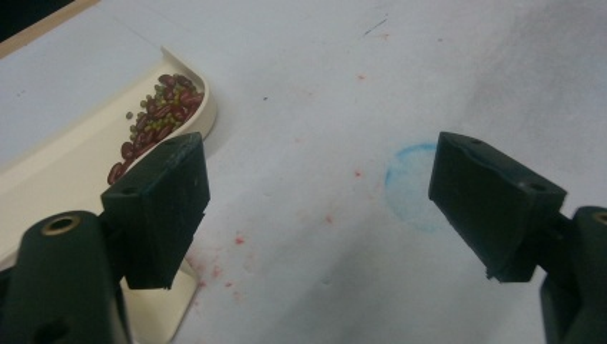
[INFO] foreground pick, the spot at (261,25) vs the spot at (198,106): spot at (198,106)
[INFO] extra camera distance the spot at (238,152) compared to the spot at (387,275) (mm): 52
[INFO] depth at the cream dustpan at (86,154) (mm): 210
[INFO] the spot at (5,103) distance from viewpoint (mm): 261
